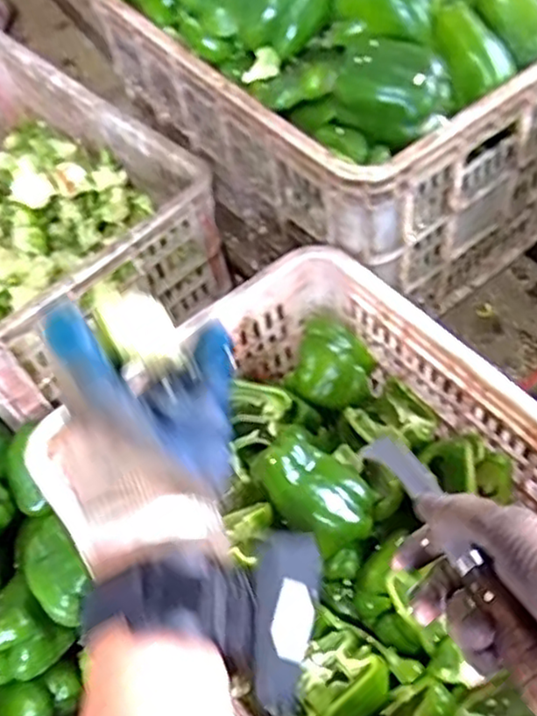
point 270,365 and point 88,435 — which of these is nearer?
point 88,435

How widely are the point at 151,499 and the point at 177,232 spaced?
55.1 cm

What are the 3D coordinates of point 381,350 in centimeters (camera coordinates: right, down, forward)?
(11.9, -0.7, 71.2)

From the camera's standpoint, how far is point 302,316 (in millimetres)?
750

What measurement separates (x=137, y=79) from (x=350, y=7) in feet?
1.063

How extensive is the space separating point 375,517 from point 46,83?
0.726 m

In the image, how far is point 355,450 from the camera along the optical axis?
0.701m

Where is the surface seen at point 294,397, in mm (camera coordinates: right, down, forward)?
(28, 42, 711)

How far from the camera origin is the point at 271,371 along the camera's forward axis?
76.1cm

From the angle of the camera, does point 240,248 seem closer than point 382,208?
No

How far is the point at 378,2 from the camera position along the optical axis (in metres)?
0.612

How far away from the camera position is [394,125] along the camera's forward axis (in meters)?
0.606

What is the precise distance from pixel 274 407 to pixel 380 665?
10.75 inches

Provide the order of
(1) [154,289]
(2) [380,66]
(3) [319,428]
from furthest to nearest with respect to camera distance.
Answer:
(1) [154,289], (3) [319,428], (2) [380,66]

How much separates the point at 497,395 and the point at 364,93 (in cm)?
28.6

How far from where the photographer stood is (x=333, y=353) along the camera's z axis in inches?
27.95

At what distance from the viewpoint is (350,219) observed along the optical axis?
2.103 ft

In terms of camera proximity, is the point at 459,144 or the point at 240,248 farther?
the point at 240,248

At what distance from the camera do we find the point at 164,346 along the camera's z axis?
42.8 centimetres

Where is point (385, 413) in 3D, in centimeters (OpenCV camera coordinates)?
(12.4, 5.9, 71.9)

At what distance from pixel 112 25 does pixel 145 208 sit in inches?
8.81

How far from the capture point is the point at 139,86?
866mm

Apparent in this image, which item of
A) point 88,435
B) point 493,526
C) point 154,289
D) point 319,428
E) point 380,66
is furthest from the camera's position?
point 154,289
